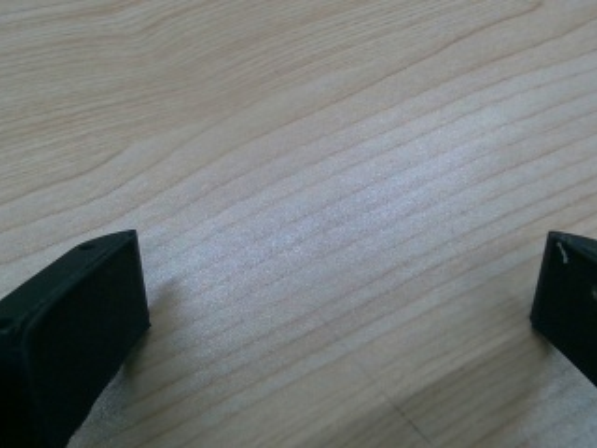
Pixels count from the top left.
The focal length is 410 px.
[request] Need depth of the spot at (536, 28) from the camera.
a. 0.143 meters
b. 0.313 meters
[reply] a. 0.143 meters
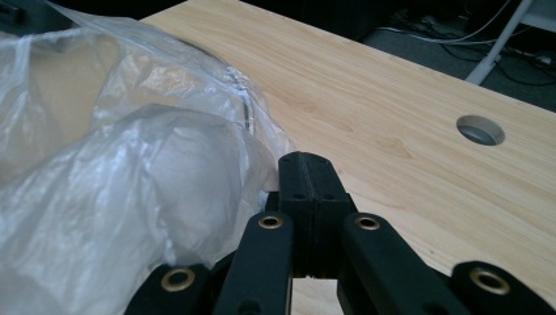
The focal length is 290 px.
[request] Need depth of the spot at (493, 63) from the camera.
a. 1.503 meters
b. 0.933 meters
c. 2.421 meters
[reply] a. 1.503 meters
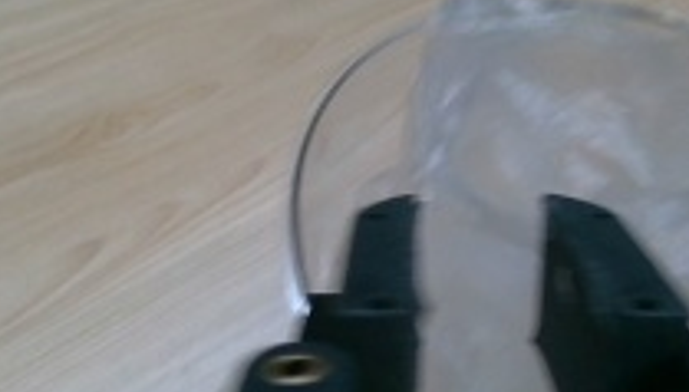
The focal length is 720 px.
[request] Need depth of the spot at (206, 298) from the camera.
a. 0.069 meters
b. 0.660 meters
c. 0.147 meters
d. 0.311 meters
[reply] d. 0.311 meters
